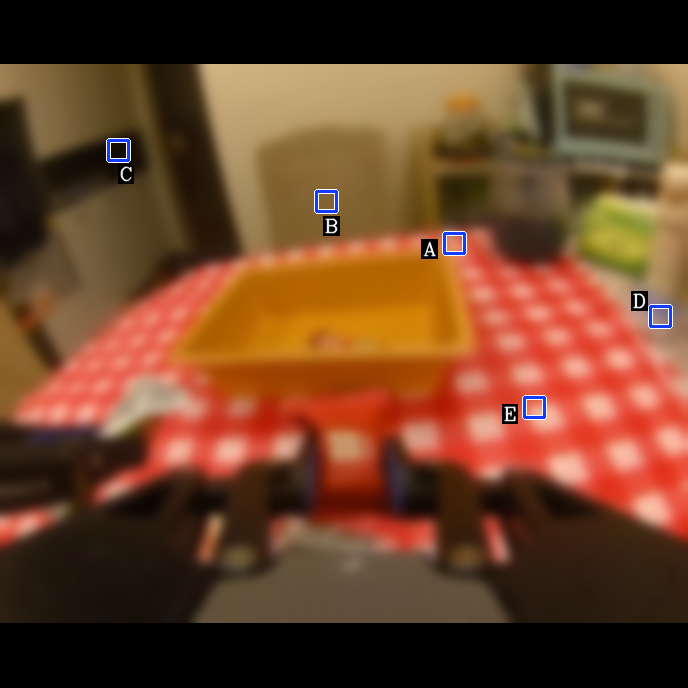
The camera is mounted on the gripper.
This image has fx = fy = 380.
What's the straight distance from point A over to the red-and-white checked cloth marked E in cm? approx. 38.3 cm
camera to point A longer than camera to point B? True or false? false
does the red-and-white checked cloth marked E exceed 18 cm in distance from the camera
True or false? true
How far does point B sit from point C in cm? approx. 230.1 cm
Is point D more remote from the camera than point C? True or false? false
